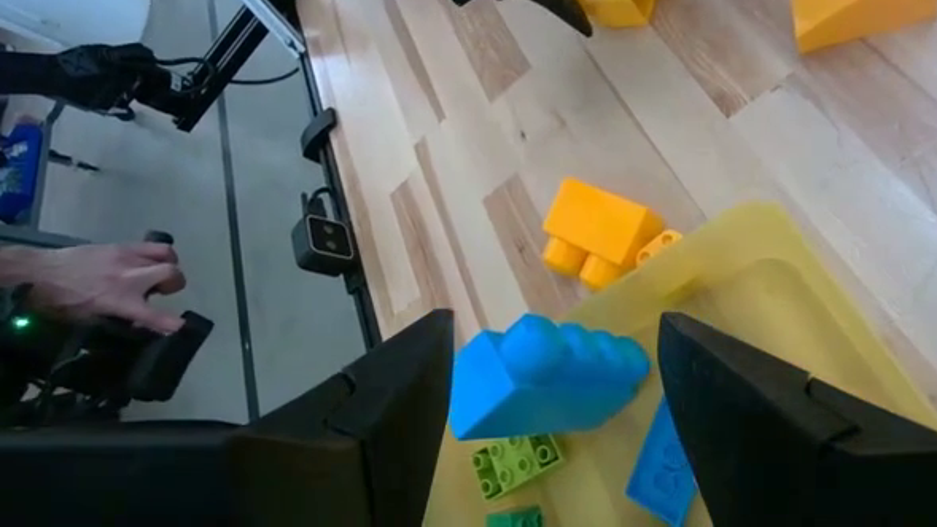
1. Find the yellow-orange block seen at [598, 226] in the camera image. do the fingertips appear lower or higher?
lower
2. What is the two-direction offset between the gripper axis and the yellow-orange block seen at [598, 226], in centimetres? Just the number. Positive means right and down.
+4.3, +4.7
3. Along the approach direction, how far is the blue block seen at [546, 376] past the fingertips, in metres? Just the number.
0.090
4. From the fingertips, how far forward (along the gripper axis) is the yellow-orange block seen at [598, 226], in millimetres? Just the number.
207
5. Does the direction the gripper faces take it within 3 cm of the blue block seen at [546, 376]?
no
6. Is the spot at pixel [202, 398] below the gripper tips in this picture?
yes
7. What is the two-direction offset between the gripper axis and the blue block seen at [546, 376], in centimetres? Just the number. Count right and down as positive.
+0.4, +7.4
